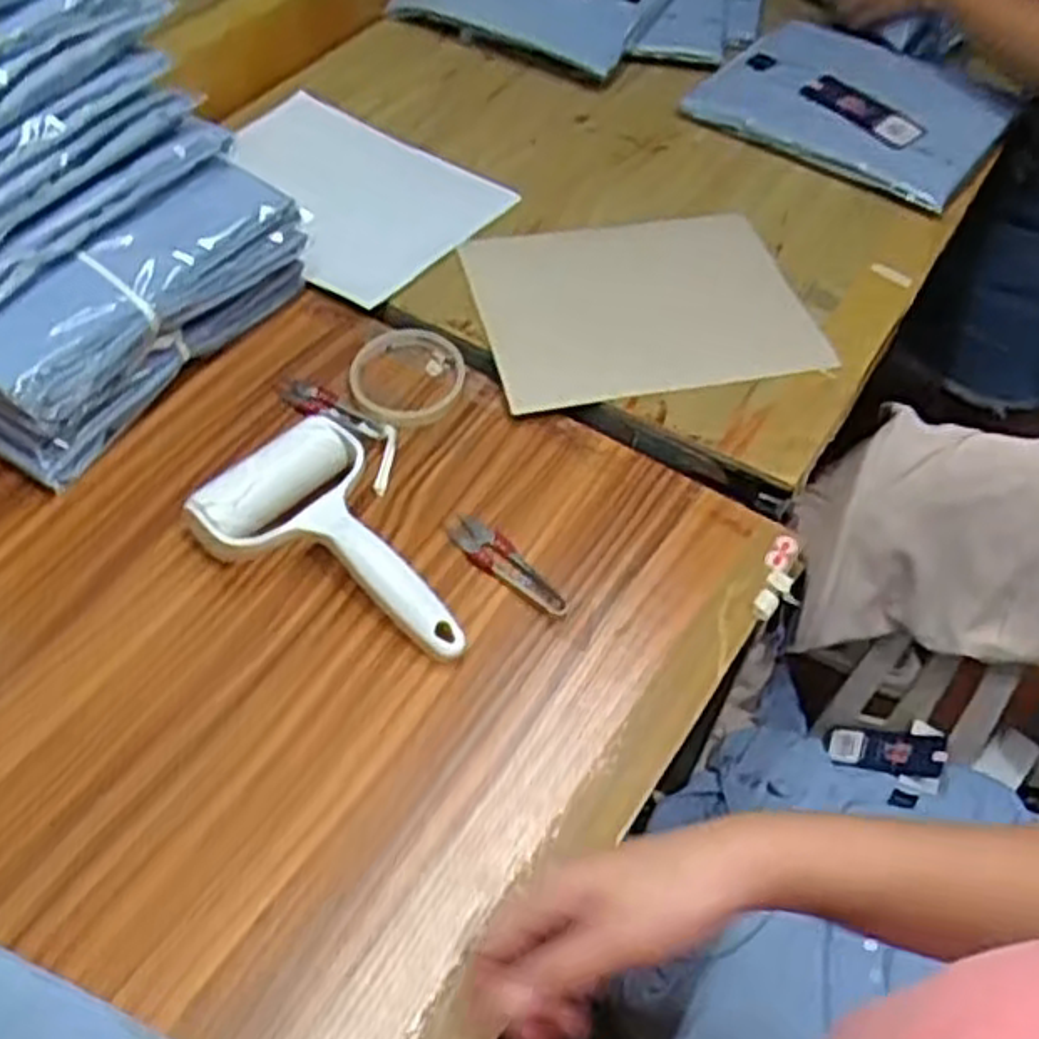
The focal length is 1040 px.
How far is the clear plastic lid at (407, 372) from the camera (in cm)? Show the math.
Edge pixels: (347, 378), (466, 378)
Real size ≈ 8.6 cm
Apparent size = 466 - 347 = 119 px
Distance = focal length * real size / apparent size = 1040 * 8.6 / 119 = 75.2 cm
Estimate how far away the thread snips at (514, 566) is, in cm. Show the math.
Edge pixels: (448, 524), (567, 605)
Real size ≈ 9.2 cm
Apparent size = sqrt((567 - 448)^2 + (605 - 524)^2) = 144 px
Distance = focal length * real size / apparent size = 1040 * 9.2 / 144 = 66.4 cm
